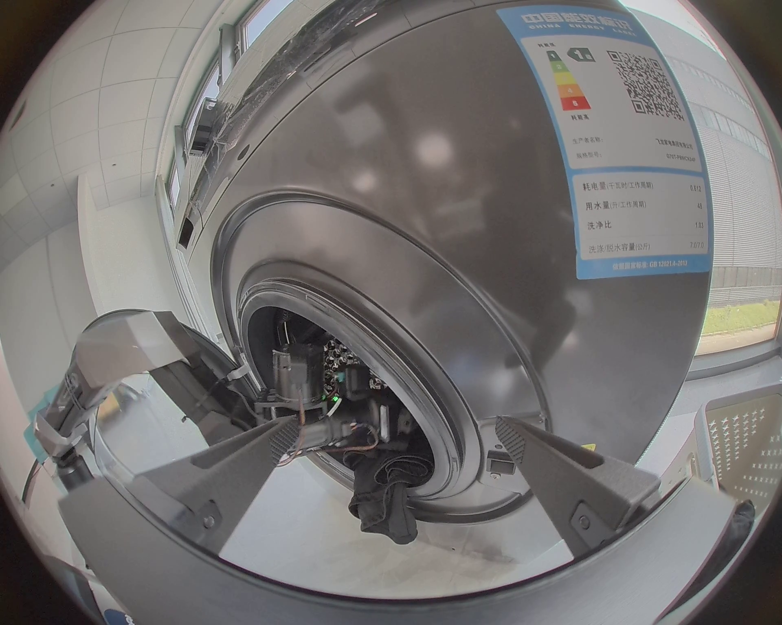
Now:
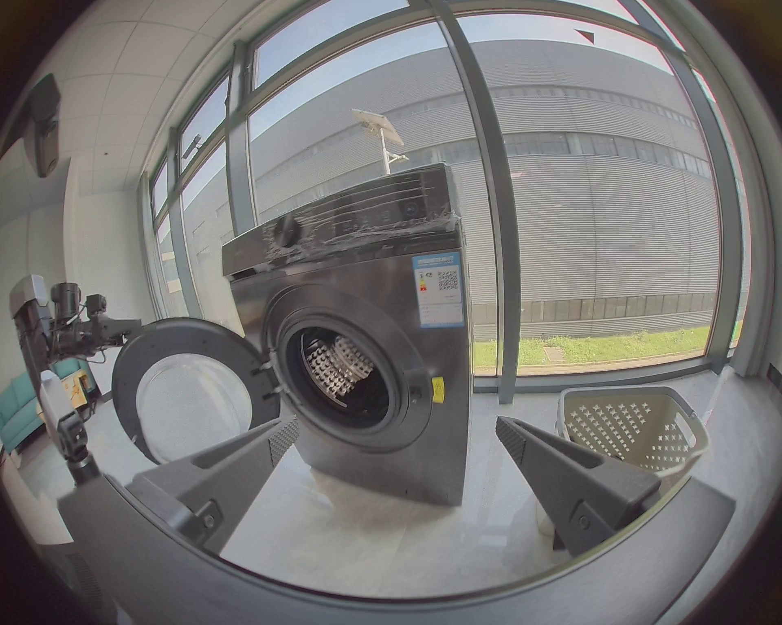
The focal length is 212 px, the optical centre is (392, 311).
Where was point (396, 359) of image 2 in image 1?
[461, 391]
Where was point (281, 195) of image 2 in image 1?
hidden
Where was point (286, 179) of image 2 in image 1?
hidden
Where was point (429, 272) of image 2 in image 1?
[579, 49]
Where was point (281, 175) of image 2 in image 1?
hidden
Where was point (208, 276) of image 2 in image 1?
hidden
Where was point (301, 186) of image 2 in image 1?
hidden
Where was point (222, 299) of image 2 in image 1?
hidden
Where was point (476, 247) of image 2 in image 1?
hidden
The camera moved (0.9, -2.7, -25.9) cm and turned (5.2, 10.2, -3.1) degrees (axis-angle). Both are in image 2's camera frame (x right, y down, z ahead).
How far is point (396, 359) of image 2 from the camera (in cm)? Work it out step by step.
In image 1: (461, 391)
Lens distortion: small
Corrected for the turn = (461, 391) rotated by (-5.2, -10.2, 3.1) degrees = (418, 413)
Disparity in y = 413 - 359 = 54 px
Pixels from centre = 413 - 311 = 102 px
Depth = (focal length * move down - pixels from centre * move ahead) / disparity = (212 * (-2.7) - 102 * (-25.9)) / 54 = (-572.4 - (-2641.8)) / 54 = 2069.4 / 54 = 38.3 cm
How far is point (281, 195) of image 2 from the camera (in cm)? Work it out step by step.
In image 1: hidden, so can't triangulate
Depth: about 112.0 cm
